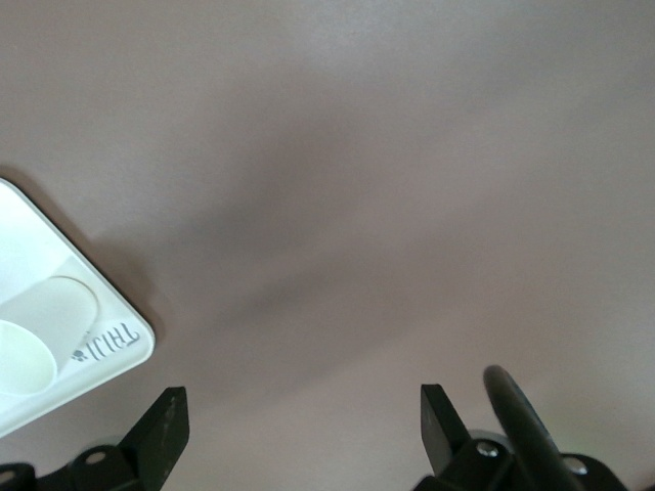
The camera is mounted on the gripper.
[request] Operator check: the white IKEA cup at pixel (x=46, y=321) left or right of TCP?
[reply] Pretty sure it's left.
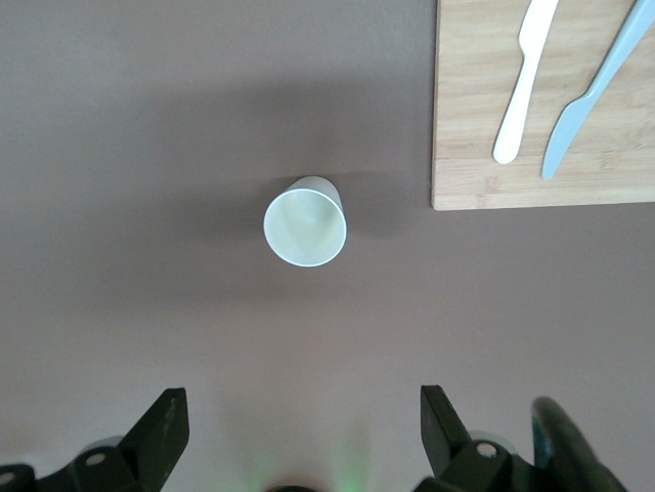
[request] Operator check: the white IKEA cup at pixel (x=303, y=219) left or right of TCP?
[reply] Pretty sure it's left.
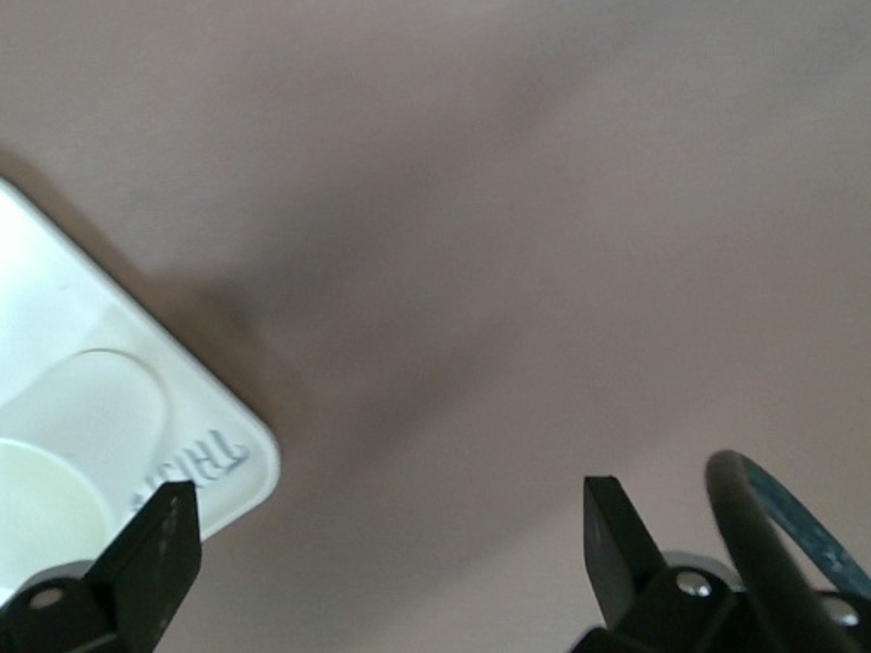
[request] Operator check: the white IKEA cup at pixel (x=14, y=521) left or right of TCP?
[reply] Pretty sure it's left.
